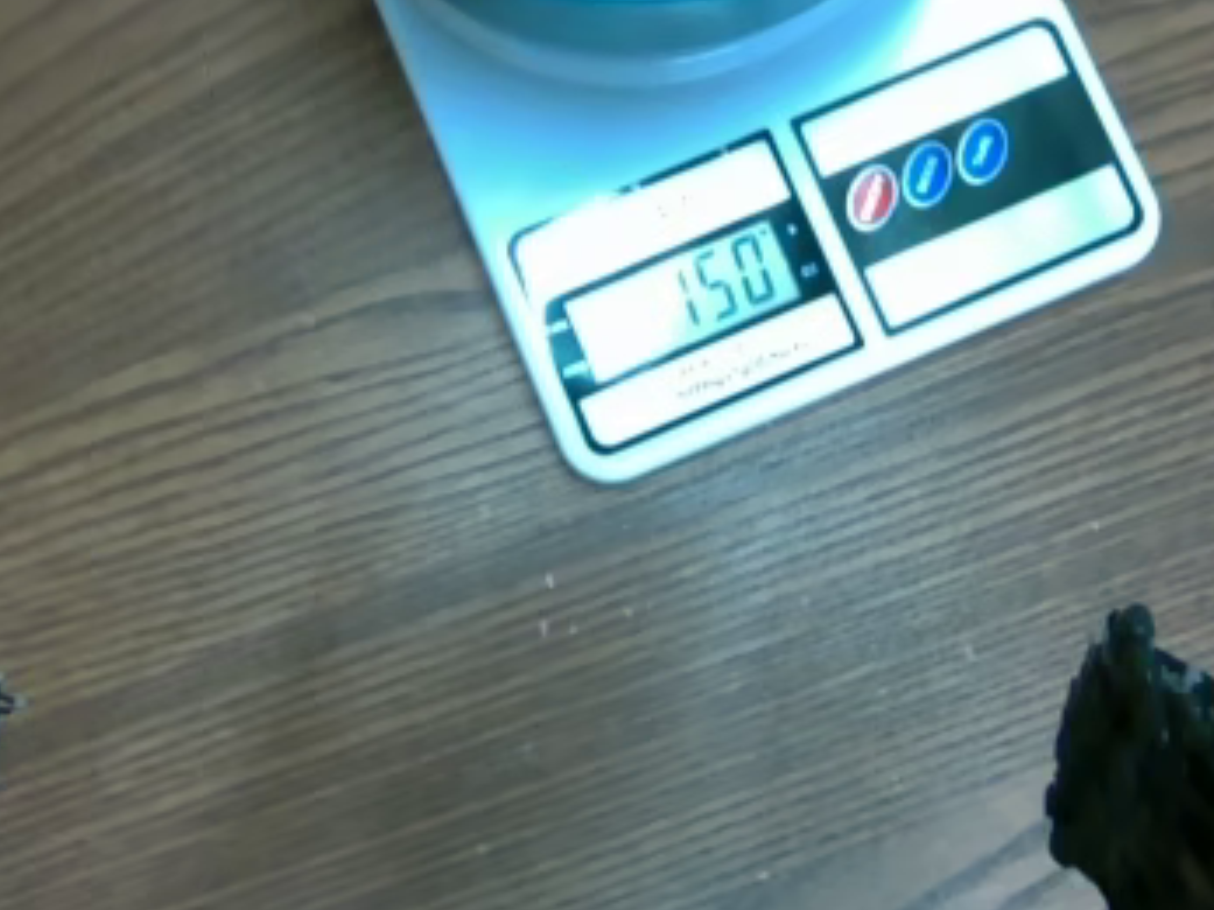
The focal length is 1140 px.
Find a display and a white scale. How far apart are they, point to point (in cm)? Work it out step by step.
Display: at (715, 285), depth ≈ 26.6 cm
White scale: at (767, 218), depth ≈ 26.7 cm
Gap in the image plane ≈ 2.0 cm
Depth gap = 26.7 − 26.6 = 0.1 cm
Straight-line distance = √(gap in the image plane² + depth gap²) = √(2.0² + 0.1²) = 2.0 cm
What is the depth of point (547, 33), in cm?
22.6
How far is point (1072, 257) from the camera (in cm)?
26.5
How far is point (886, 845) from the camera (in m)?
0.25
